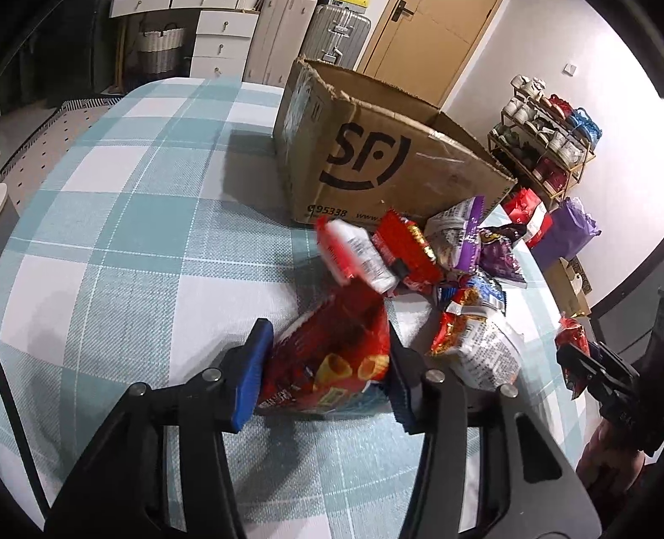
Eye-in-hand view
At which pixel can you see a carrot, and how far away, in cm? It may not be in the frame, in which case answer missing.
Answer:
missing
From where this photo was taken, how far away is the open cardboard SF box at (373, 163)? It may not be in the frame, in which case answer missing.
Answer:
about 15.9 cm
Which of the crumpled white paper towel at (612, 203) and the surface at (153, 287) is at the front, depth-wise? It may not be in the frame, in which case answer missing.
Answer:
missing
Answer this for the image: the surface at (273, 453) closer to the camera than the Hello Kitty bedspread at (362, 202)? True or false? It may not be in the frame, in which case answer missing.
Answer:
missing
